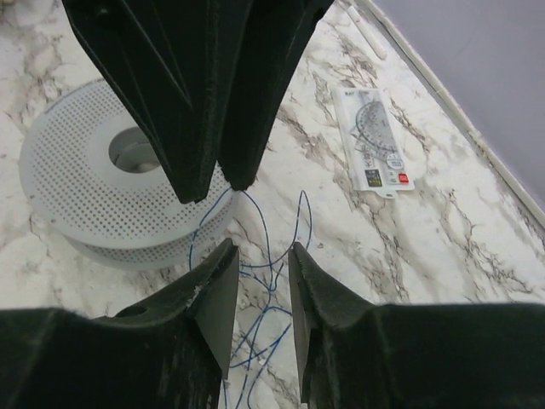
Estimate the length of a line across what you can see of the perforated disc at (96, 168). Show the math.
True size ≈ 19.4 cm
Edge pixels: (35, 122), (201, 248)
Size in pixels = √((201 − 35)² + (248 − 122)²) = 208 px
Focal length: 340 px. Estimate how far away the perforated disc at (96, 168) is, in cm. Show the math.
Depth = focal length × true size / size in pixels = 340 × 19.4 / 208 = 31.7 cm
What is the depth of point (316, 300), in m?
0.082
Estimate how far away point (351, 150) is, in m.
0.436
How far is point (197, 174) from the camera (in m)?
0.120
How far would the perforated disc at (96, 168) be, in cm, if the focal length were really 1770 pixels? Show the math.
Depth = focal length × true size / size in pixels = 1770 × 19.4 / 208 = 165.1 cm
